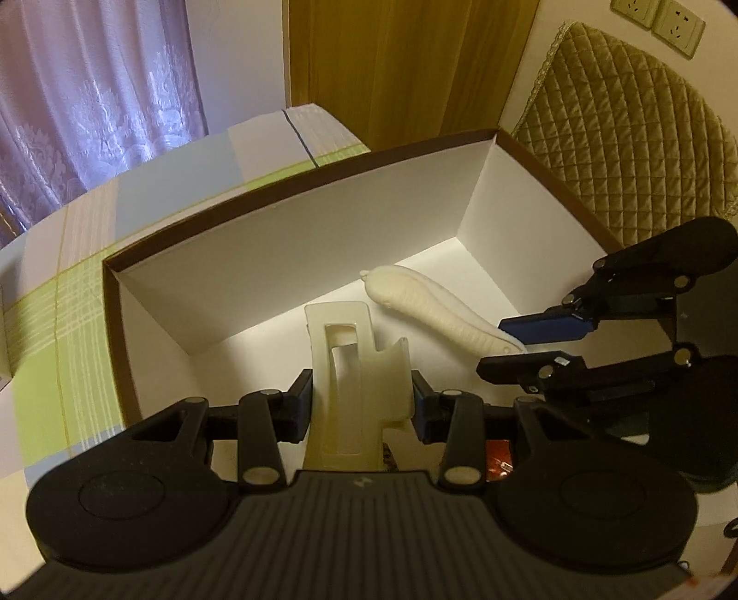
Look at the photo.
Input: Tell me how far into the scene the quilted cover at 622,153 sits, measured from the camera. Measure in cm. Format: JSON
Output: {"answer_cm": 41.7}
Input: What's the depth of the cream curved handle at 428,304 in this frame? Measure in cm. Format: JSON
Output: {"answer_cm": 18.9}
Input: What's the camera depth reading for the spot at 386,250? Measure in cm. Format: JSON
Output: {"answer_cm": 25.2}
